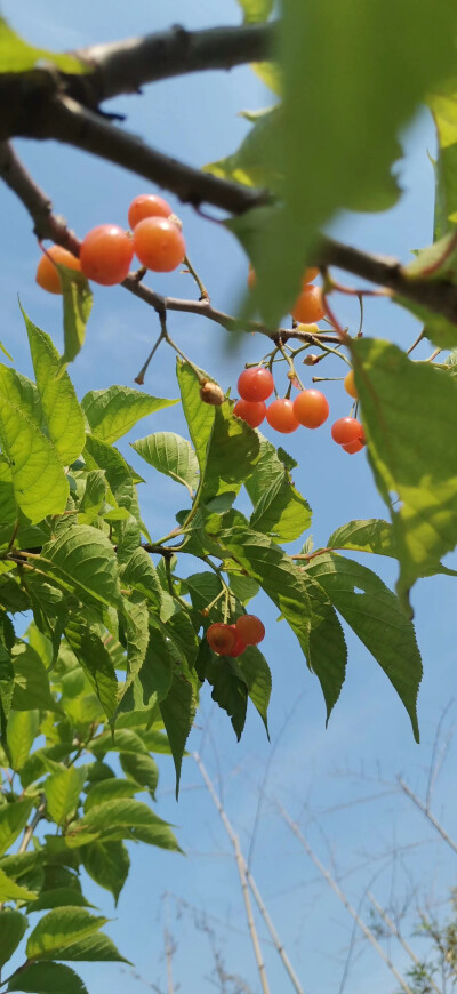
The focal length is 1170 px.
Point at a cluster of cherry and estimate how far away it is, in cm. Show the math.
Location: (121, 247)
Endpoints: (37, 278), (179, 225)
Span in the image = sqrt((179 - 37)^2 + (278 - 225)^2) = 152 px
True span: about 3.4 cm
Depth = focal length * true span / span in the image = 1170 * 3.4 / 152 = 26.2 cm
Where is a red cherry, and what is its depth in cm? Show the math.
Location: (106, 255)
Endpoints: (103, 286), (110, 224)
Span in the image = sqrt((110 - 103)^2 + (286 - 224)^2) = 62 px
True span: about 1.3 cm
Depth = focal length * true span / span in the image = 1170 * 1.3 / 62 = 24.5 cm
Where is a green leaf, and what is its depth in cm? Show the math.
Location: (374, 622)
Endpoints: (330, 553), (417, 740)
Span in the image = sqrt((417 - 330)^2 + (740 - 553)^2) = 206 px
True span: about 8.2 cm
Depth = focal length * true span / span in the image = 1170 * 8.2 / 206 = 46.6 cm
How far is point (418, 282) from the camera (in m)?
0.194
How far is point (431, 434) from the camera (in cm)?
23.7
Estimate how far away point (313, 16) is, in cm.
14.0
